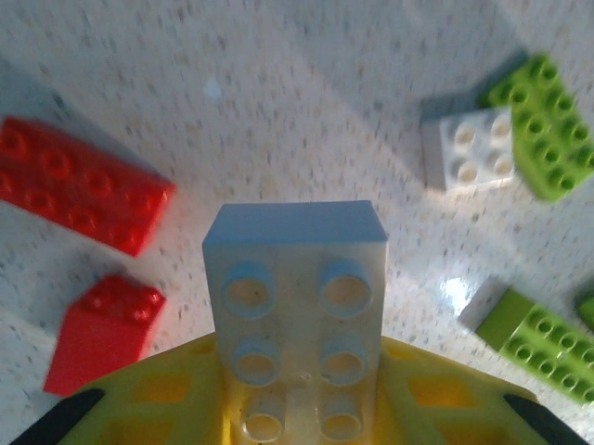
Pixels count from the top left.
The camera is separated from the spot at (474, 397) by 0.061 meters.
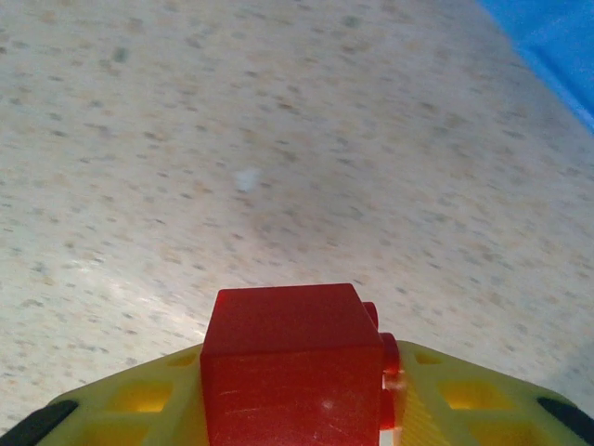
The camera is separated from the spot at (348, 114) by 0.141 meters.
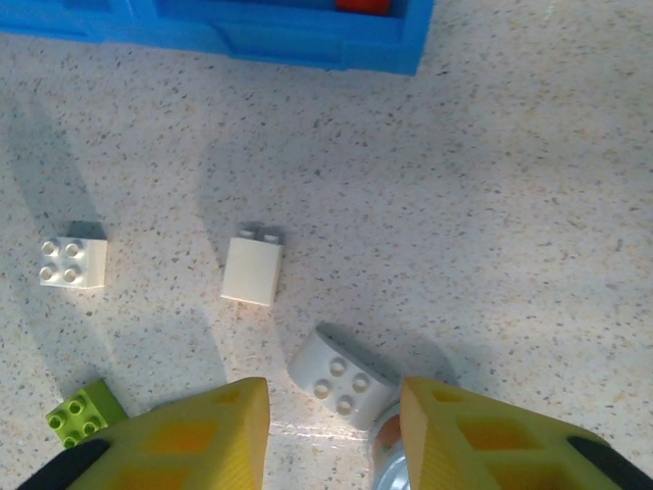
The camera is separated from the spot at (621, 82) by 0.243 meters.
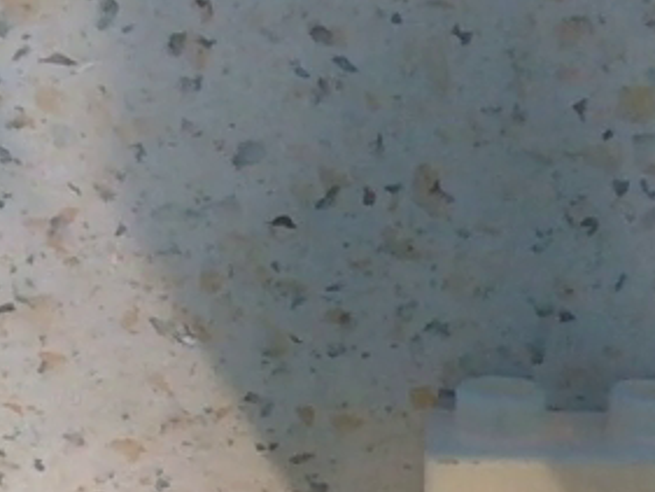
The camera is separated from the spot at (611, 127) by 0.096 meters.
